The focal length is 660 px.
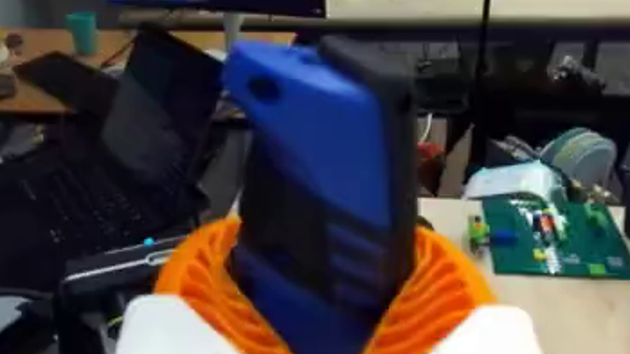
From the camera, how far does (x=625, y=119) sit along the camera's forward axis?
2.032m

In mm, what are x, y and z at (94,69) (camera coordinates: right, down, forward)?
(-523, -256, 1573)

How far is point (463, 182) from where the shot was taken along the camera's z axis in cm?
106.6

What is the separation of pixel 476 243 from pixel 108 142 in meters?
0.562

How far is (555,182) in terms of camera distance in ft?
3.152

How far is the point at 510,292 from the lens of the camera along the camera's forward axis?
730mm

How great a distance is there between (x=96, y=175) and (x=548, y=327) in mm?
654

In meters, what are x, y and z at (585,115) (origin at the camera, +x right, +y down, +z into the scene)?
(0.828, -0.186, 2.030)

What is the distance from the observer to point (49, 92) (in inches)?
57.28

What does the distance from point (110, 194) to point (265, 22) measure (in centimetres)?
107.5

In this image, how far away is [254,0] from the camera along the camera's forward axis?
144.0 cm

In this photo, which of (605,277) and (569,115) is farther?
(569,115)

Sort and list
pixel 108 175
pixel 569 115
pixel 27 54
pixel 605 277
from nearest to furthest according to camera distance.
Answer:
pixel 605 277 < pixel 108 175 < pixel 27 54 < pixel 569 115

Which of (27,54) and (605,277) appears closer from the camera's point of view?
(605,277)

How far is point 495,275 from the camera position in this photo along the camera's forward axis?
0.757 meters

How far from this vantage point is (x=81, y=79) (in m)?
1.494

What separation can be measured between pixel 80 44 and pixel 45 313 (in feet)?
4.729

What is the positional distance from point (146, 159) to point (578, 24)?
4.829 feet

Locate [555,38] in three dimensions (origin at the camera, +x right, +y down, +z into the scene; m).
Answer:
(0.702, -0.405, 1.952)

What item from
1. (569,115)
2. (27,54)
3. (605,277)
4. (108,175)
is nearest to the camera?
(605,277)

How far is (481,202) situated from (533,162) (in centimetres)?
14.8

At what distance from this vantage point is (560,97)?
204.7 cm
